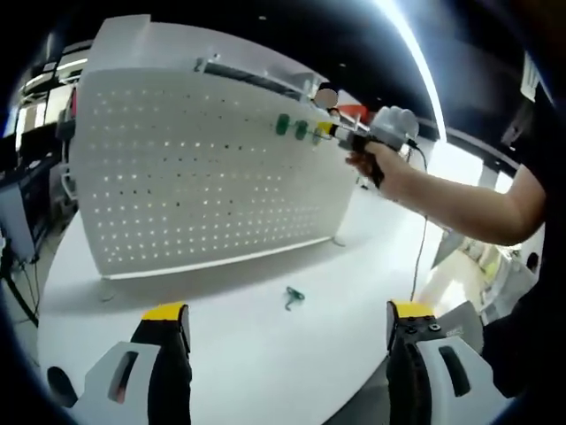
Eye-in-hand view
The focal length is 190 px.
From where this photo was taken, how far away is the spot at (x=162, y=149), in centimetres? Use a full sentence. In this image, the depth of the spot at (x=162, y=149) is roughly 22.6 centimetres.
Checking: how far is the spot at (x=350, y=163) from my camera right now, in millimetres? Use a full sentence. The spot at (x=350, y=163) lies at roughly 343 millimetres from the camera.
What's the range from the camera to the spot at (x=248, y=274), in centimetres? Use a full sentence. In this image, the depth of the spot at (x=248, y=274) is roughly 40.1 centimetres.
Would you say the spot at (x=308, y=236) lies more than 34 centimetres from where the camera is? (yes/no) yes
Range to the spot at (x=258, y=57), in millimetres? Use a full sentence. The spot at (x=258, y=57) lies at roughly 2121 millimetres from the camera.
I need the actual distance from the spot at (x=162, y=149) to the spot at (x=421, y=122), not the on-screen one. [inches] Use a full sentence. The actual distance between the spot at (x=162, y=149) and the spot at (x=421, y=122) is close to 214.1 inches.
